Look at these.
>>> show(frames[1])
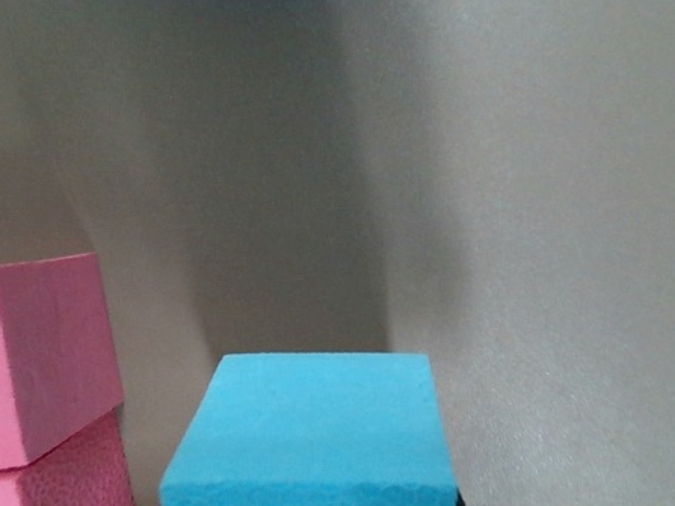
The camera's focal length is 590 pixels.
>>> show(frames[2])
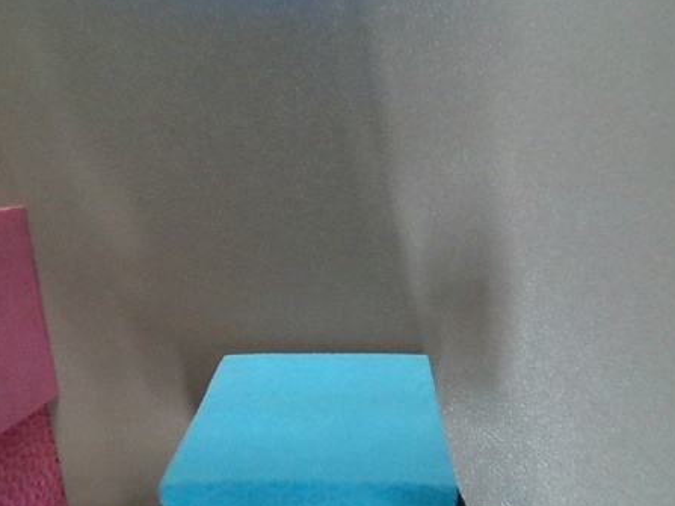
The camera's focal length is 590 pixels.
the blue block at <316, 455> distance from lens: 118 millimeters.
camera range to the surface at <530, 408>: 171 millimeters.
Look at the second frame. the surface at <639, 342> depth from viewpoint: 165 millimeters.
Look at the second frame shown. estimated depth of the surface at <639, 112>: 156 millimeters.
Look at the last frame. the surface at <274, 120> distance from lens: 166 millimeters.
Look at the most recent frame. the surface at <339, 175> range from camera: 167 millimeters.
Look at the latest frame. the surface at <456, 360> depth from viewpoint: 171 millimeters.
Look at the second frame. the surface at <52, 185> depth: 175 millimeters.
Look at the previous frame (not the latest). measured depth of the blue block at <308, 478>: 112 millimeters.
